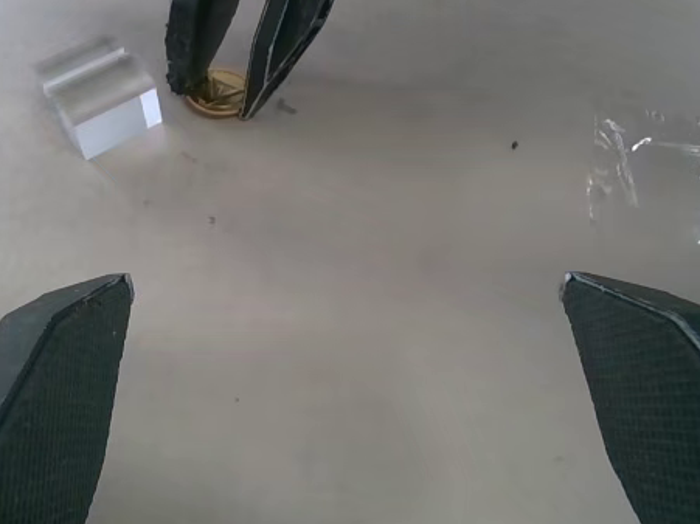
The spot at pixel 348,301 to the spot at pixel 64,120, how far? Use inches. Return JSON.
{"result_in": 4.1}
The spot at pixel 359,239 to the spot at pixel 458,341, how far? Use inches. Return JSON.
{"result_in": 1.6}
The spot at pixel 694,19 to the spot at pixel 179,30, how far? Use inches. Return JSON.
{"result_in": 8.1}
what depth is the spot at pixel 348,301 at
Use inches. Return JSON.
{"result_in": 6.8}
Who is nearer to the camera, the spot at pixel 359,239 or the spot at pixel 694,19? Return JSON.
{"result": "spot at pixel 359,239"}
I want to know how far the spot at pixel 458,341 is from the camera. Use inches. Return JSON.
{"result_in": 6.7}
